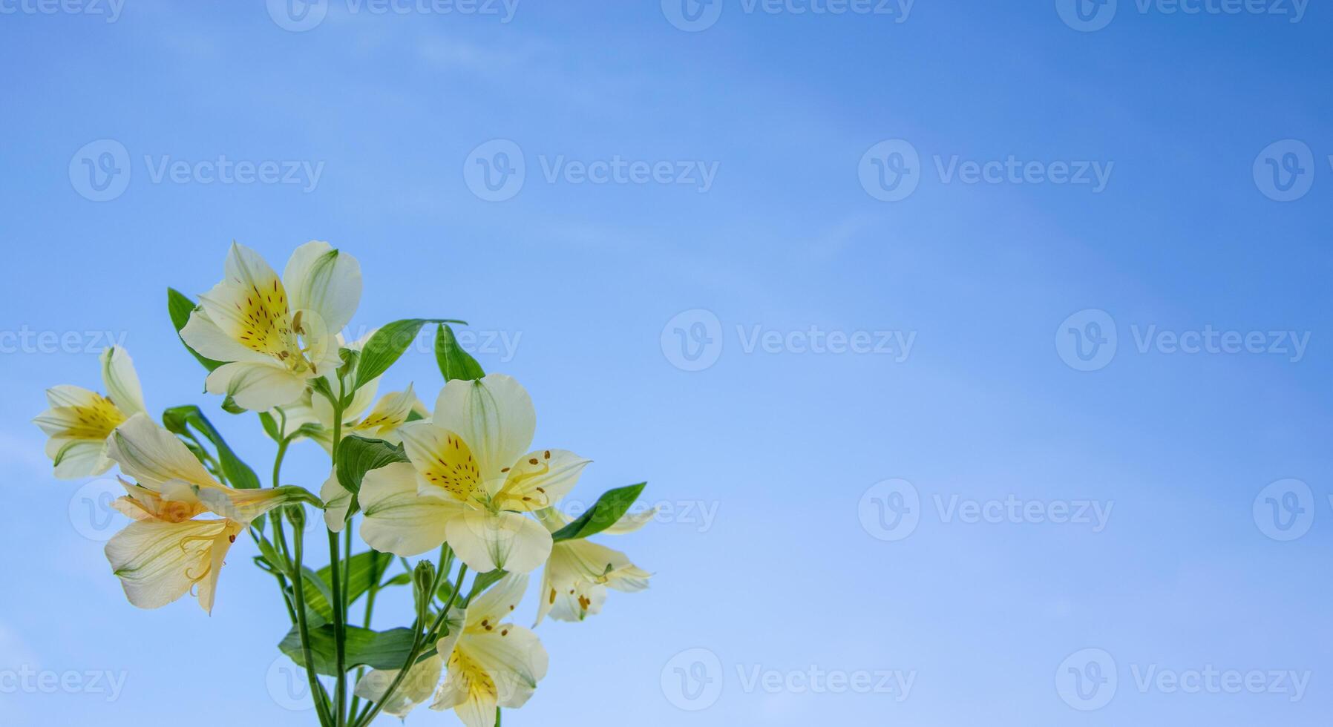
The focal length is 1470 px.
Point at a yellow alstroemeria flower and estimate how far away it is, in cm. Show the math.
Position in the image: (470, 481)
Edges: (367, 542), (569, 452)
Span in the image = √((569 - 367)² + (542 - 452)²) = 221 px
Real span ≈ 7.0 cm
Distance = focal length × real span / span in the image = 1470 × 7.0 / 221 = 46.6 cm
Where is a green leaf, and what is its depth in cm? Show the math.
Position in the image: (353, 647)
Edges: (279, 647), (411, 647)
Span in the image = 411 - 279 = 132 px
Real span ≈ 4.4 cm
Distance = focal length × real span / span in the image = 1470 × 4.4 / 132 = 49.0 cm
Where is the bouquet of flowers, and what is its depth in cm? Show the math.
Position in the image: (366, 492)
Edges: (104, 360), (584, 616)
Span in the image = √((584 - 104)² + (616 - 360)²) = 544 px
Real span ≈ 17.9 cm
Distance = focal length × real span / span in the image = 1470 × 17.9 / 544 = 48.4 cm
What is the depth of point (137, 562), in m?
0.46
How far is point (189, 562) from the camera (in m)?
0.47
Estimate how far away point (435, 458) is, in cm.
46.4
